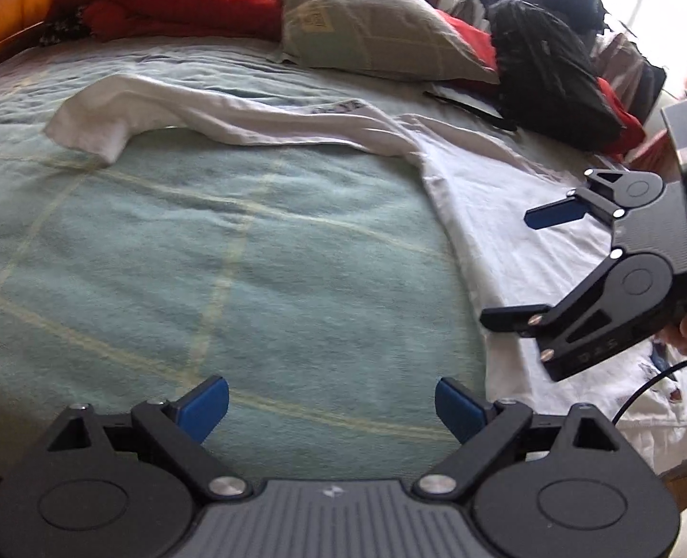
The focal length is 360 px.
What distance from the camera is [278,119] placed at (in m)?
0.332

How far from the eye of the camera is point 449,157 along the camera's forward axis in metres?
0.421

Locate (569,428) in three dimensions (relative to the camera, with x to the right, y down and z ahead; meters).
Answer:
(0.060, 0.038, 0.074)

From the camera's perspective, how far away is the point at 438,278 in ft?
0.849

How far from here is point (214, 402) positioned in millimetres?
122

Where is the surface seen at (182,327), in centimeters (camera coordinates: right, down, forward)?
(-8.8, 2.6, 18.0)

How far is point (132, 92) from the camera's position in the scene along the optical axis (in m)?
0.254

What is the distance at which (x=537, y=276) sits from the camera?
0.985ft

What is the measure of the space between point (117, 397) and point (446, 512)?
0.533ft

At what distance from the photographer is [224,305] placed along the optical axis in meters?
0.196

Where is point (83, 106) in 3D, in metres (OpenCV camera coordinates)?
(-0.229, -0.158, 0.228)

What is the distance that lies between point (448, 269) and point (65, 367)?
0.879ft

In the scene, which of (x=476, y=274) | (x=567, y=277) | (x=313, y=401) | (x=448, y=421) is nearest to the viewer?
(x=448, y=421)

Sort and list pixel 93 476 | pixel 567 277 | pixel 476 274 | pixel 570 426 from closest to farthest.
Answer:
pixel 93 476 < pixel 570 426 < pixel 476 274 < pixel 567 277

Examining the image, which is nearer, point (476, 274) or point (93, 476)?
point (93, 476)

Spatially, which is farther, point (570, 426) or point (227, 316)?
point (227, 316)

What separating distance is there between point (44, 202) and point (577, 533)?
1.109 feet

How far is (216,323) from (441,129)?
42.4 centimetres

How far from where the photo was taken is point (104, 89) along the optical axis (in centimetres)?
23.6

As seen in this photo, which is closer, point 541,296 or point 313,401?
point 313,401

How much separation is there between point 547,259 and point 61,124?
0.483m

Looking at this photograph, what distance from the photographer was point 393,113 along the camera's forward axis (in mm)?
485

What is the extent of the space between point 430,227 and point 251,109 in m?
0.208
